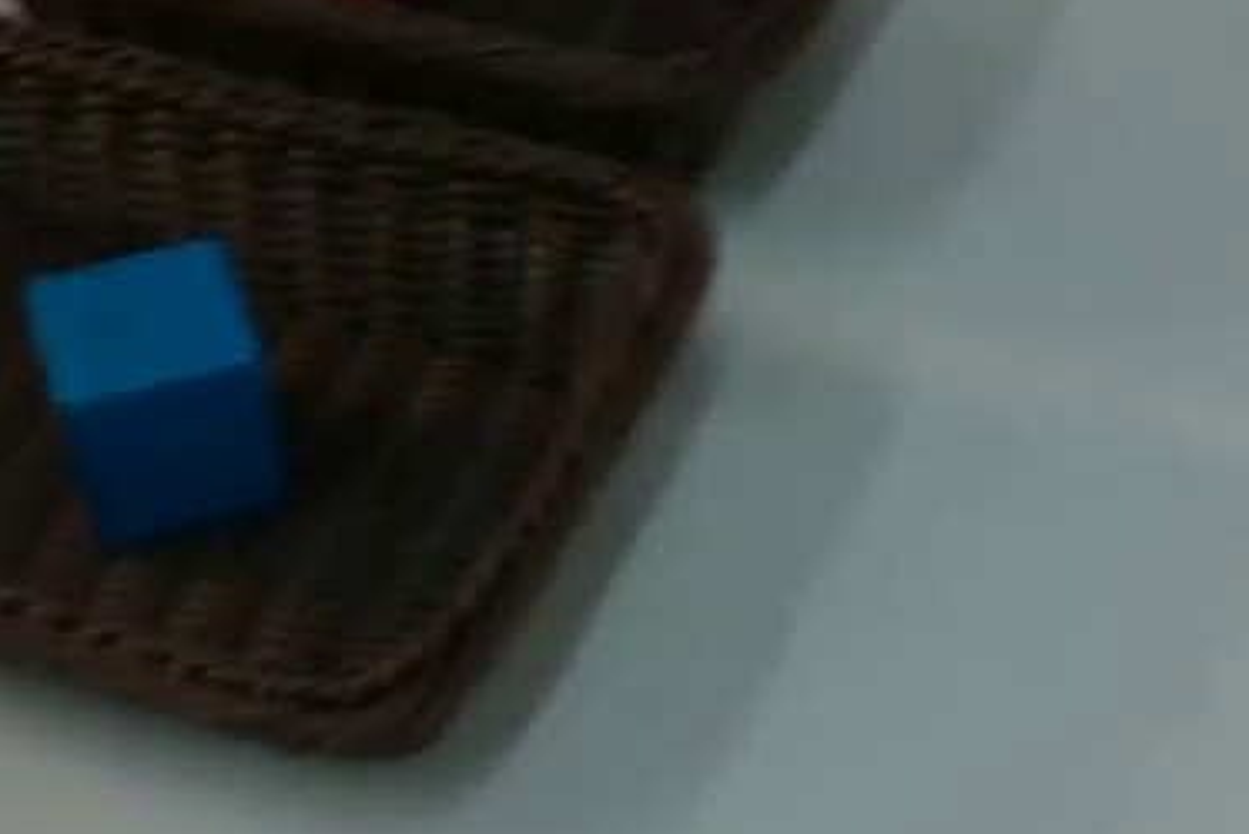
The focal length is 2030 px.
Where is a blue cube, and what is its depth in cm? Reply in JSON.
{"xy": [149, 336], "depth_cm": 49.5}
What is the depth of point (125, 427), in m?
0.49
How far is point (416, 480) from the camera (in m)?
0.53
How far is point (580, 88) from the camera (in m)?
0.55
